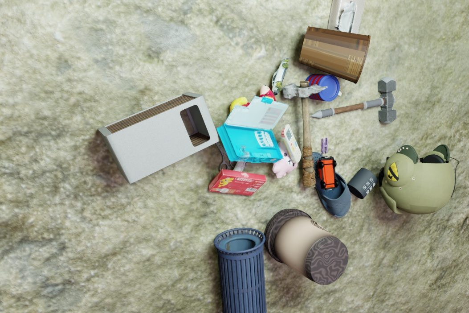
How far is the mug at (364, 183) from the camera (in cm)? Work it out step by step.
Edge pixels: (372, 172), (352, 194)
Actual size parallel to the image plane ≈ 9.7 cm
Apparent size = √((372 − 352)² + (194 − 172)²) = 30 px
Focal length ≈ 410 px
Distance from the camera = focal length × actual size / apparent size = 410 × 9.7 / 30 = 132.6 cm
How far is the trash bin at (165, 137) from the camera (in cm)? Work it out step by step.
Edge pixels: (113, 156), (210, 113)
Actual size parallel to the image plane ≈ 24.8 cm
Apparent size = √((210 − 113)² + (156 − 113)²) = 106 px
Distance from the camera = focal length × actual size / apparent size = 410 × 24.8 / 106 = 95.9 cm
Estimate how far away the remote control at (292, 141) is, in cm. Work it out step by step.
Edge pixels: (284, 127), (298, 161)
Actual size parallel to the image plane ≈ 10.5 cm
Apparent size = √((298 − 284)² + (161 − 127)²) = 37 px
Distance from the camera = focal length × actual size / apparent size = 410 × 10.5 / 37 = 116.4 cm
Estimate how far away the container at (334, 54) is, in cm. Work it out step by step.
Edge pixels: (302, 42), (365, 60)
Actual size parallel to the image plane ≈ 17.8 cm
Apparent size = √((365 − 302)² + (60 − 42)²) = 66 px
Distance from the camera = focal length × actual size / apparent size = 410 × 17.8 / 66 = 110.6 cm
